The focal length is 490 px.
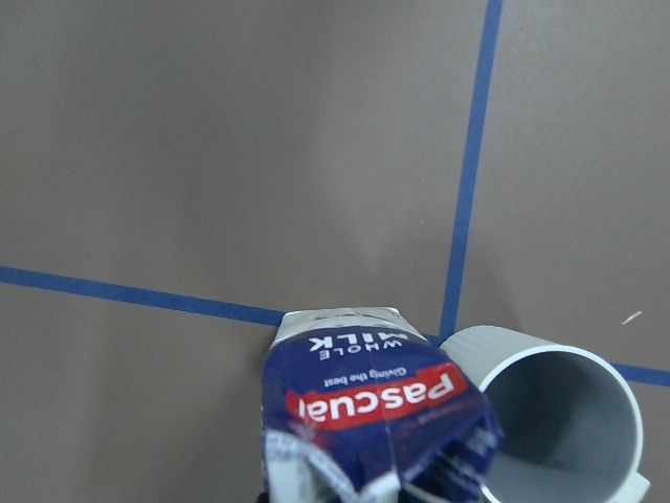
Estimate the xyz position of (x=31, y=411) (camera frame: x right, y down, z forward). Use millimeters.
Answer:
(-191, 99, 305)

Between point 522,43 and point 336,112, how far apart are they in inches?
5.15

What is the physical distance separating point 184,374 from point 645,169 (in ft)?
1.076

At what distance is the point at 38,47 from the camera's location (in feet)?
1.014

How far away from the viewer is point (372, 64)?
1.034 ft

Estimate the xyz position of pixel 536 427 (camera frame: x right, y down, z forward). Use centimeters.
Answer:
(11.8, 10.2, 28.6)

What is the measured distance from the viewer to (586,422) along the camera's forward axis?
0.251 meters

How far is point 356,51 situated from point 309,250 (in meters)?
0.132

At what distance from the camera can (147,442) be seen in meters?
0.307

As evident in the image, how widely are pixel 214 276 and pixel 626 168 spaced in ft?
0.913

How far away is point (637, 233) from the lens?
320 mm

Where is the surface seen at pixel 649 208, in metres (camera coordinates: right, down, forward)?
(0.207, -0.031, 0.320)

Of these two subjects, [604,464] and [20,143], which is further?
[20,143]

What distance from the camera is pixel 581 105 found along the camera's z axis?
12.57 inches

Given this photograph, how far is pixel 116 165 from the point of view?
0.309 m

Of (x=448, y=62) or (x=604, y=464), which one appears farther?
(x=448, y=62)

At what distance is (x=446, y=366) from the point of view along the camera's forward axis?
0.164 m

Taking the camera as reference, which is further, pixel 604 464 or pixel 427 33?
pixel 427 33

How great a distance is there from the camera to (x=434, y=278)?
0.315 meters

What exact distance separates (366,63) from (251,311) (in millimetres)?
176

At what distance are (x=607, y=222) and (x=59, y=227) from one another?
1.160ft
